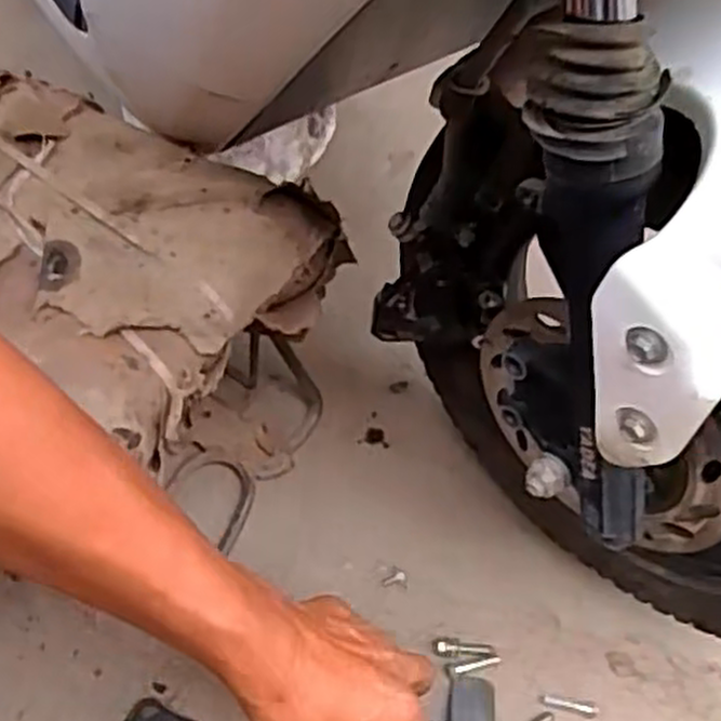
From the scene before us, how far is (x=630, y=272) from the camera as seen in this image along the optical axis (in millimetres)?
336

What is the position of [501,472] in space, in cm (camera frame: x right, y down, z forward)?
(11.4, 9.1, 69.0)

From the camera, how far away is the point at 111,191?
527mm

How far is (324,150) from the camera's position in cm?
90.1

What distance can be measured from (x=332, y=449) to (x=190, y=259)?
0.882 ft

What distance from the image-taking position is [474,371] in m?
0.607

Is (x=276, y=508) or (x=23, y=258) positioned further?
(x=276, y=508)

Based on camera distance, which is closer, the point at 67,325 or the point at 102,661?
the point at 67,325

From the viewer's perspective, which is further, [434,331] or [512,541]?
[512,541]

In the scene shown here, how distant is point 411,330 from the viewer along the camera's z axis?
22.20 inches

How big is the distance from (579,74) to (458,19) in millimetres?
304

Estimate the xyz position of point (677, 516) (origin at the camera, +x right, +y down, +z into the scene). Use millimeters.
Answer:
(183, 90, 489)

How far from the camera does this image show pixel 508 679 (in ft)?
2.106

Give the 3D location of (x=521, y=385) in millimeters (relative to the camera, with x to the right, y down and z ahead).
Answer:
(89, 14, 469)

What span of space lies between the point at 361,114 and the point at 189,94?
1.340ft

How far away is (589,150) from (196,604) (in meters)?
0.253

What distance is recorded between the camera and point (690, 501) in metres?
0.479

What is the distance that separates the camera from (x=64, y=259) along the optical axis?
0.500 metres

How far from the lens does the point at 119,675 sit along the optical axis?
24.73 inches

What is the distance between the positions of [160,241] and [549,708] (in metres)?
0.436

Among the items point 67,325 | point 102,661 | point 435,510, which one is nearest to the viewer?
point 67,325

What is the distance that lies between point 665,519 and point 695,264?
0.715 ft

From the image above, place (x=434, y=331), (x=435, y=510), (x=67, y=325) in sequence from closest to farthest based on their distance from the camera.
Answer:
(x=67, y=325) < (x=434, y=331) < (x=435, y=510)
